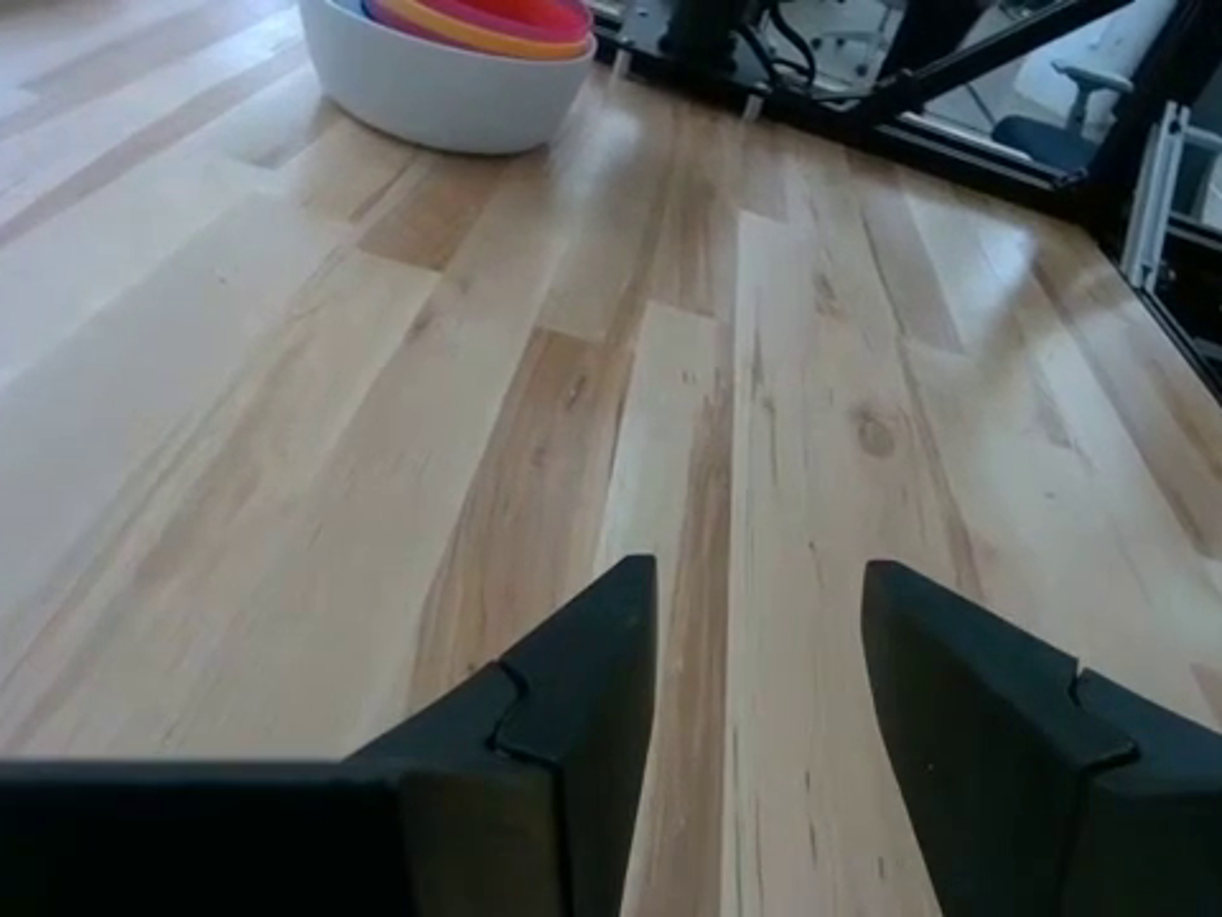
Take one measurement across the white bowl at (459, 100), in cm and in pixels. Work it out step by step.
Real span ≈ 13.1 cm
Edge pixels: (314, 58), (569, 108)
Span in pixels = sqrt((569 - 314)^2 + (108 - 58)^2) = 260 px
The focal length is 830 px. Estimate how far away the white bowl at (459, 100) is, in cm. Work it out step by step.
Distance from the camera = focal length * real span / span in pixels = 830 * 13.1 / 260 = 41.8 cm
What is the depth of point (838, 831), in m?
0.216
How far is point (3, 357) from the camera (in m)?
0.248
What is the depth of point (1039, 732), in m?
0.064
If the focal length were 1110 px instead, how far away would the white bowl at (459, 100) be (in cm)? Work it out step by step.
Distance from the camera = focal length * real span / span in pixels = 1110 * 13.1 / 260 = 55.9 cm
